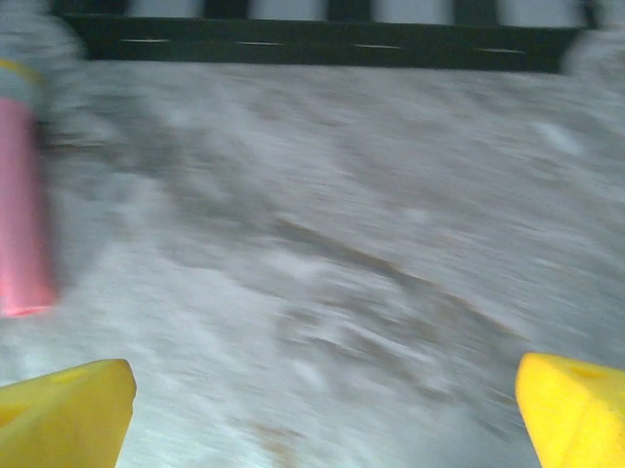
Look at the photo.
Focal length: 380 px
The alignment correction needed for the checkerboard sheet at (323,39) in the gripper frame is 0.0 in to the right and 3.1 in up.
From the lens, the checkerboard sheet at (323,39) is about 10.0 in away.
